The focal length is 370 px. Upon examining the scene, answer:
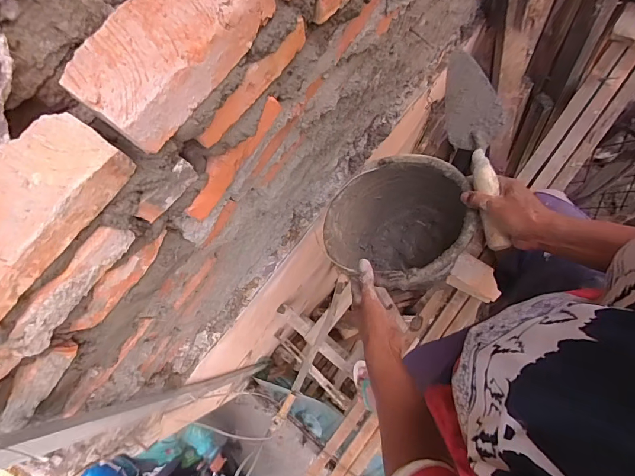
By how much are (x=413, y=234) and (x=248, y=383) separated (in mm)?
1102

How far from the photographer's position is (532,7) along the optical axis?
853mm

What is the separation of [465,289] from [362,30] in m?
0.92

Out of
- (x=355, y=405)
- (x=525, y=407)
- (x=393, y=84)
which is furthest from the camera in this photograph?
(x=355, y=405)

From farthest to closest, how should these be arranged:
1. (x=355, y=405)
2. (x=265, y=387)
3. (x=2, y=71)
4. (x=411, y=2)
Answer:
(x=265, y=387)
(x=355, y=405)
(x=411, y=2)
(x=2, y=71)

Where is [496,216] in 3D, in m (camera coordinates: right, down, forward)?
(0.250, -0.030, 0.517)

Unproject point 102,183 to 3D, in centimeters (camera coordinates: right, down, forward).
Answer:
(-17.4, -4.4, 29.9)

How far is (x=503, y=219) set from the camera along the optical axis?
1.683 ft

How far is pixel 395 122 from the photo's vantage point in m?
0.90

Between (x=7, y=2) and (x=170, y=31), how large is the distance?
11.3 cm

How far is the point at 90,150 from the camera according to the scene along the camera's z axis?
0.955 ft

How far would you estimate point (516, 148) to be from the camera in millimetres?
1406

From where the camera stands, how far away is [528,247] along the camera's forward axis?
1.681 feet

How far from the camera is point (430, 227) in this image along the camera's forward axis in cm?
74.8

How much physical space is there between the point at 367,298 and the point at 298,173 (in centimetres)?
25.4

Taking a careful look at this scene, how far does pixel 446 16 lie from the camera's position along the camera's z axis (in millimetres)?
801

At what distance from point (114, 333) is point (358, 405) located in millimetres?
1123

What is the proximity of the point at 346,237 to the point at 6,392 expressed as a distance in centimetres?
54.1

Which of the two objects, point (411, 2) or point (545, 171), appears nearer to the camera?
point (411, 2)

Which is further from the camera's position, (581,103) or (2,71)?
(581,103)

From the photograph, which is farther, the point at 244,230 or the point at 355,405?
the point at 355,405

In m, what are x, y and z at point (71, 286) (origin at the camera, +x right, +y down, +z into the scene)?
(-0.225, 0.044, 0.339)

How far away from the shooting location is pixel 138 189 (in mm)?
338
